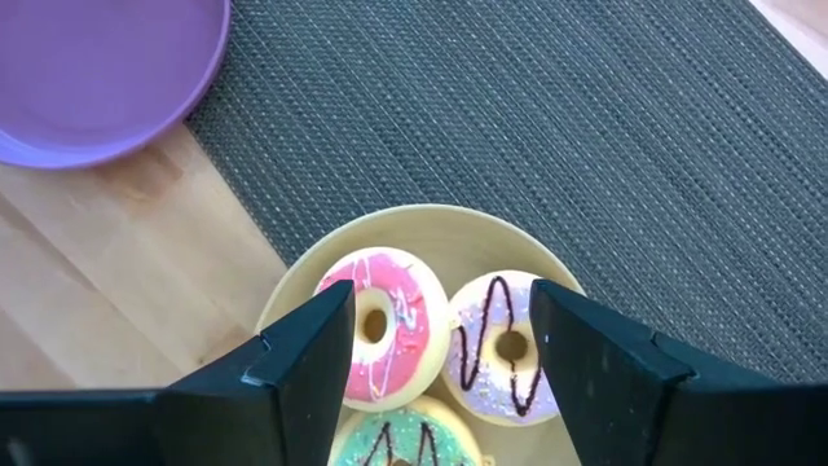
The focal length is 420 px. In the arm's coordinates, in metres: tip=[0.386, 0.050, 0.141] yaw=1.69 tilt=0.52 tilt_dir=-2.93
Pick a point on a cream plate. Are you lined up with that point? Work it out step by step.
Cream plate: pixel (427, 227)
Going straight down, the gripper lands at: (444, 303)
Offset right in the picture ~ -0.009 m
Offset up in the picture ~ 0.043 m
Picture right, in the arm's axes = (cos(yaw), sin(yaw)) = (cos(1.69), sin(1.69)) = (-0.119, 0.993)
Picture up, in the arm's axes = (-sin(yaw), cos(yaw)) = (-0.993, -0.119)
Move = offset right * picture right + offset up * picture up = -0.009 * (-0.119, 0.993) + 0.043 * (-0.993, -0.119) = (-0.042, -0.014) m
Target = tip + move = (0.386, 0.050) + (-0.042, -0.014) = (0.344, 0.036) m
Length of the move = sqrt((-0.042)**2 + (-0.014)**2) = 0.044 m
Lined up (within 0.02 m)? 0.044 >= 0.02, so no
